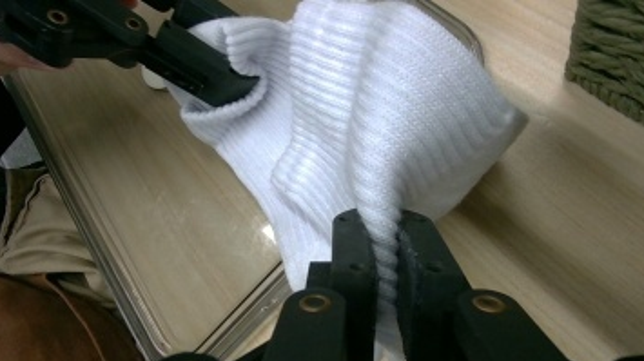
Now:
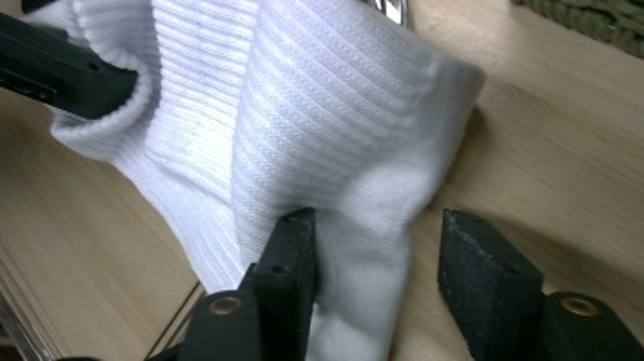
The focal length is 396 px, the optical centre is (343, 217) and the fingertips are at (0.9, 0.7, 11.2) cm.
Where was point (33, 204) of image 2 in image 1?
[136, 178]
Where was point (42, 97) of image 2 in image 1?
[191, 88]
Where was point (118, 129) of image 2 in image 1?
[228, 120]
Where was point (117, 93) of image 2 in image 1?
[238, 90]
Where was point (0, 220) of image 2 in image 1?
[105, 188]
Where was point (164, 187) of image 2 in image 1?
[259, 175]
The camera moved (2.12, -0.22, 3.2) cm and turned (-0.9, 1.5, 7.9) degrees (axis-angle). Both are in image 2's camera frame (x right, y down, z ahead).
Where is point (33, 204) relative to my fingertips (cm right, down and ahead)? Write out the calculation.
Same point in image 1: (136, 178)
Lens distortion: small
Corrected for the turn = (136, 178) rotated by (0.9, -1.5, -7.9) degrees = (118, 201)
Disparity in x = 118 - 33 = 85 px
Pixels from centre = 118 - 343 = -225 px
Depth = (focal length * move right - pixels from centre * move ahead) / disparity = (396 * 2.12 - (-225) * 3.2) / 85 = (839.52 - (-720)) / 85 = 1559.52 / 85 = 18.3 cm
Right of the camera: about -14.5 cm
Down from the camera: about -0.6 cm
From the fingertips = (right, down, depth) - fingertips = (-14.5, -0.6, 18.3) - (0.9, 0.7, 11.2) = (-15.4, -1.3, 7.1) cm
Between the fingers? no
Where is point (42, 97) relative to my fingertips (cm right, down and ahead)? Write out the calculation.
Same point in image 1: (191, 88)
Lens distortion: small
Corrected for the turn = (191, 88) rotated by (0.9, -1.5, -7.9) degrees = (161, 103)
Disparity in x = 161 - 42 = 119 px
Pixels from centre = 161 - 343 = -182 px
Depth = (focal length * move right - pixels from centre * move ahead) / disparity = (396 * 2.12 - (-182) * 3.2) / 119 = (839.52 - (-582.4)) / 119 = 1421.92 / 119 = 11.9 cm
Right of the camera: about -9.2 cm
Down from the camera: about -3.7 cm
From the fingertips = (right, down, depth) - fingertips = (-9.2, -3.7, 11.9) - (0.9, 0.7, 11.2) = (-10.1, -4.4, 0.7) cm
Between the fingers? no
